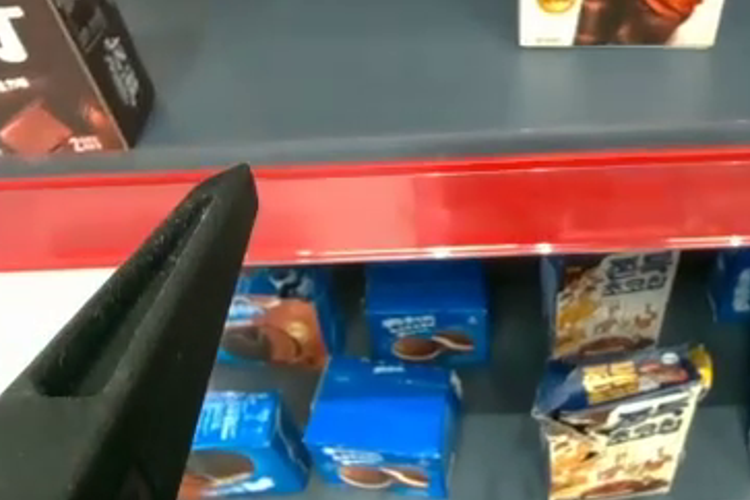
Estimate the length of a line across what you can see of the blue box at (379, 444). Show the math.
Real span ≈ 10.3 cm
Opposite edges: (373, 488), (391, 365)
Span in the image = sqrt((391 - 373)^2 + (488 - 365)^2) = 124 px
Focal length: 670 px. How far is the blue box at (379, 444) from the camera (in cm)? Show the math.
Depth = focal length * real span / span in the image = 670 * 10.3 / 124 = 55.7 cm
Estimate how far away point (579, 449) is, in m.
0.49
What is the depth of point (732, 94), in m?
0.27
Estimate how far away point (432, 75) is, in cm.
28.8
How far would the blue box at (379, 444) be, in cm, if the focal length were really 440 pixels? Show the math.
Depth = focal length * real span / span in the image = 440 * 10.3 / 124 = 36.5 cm
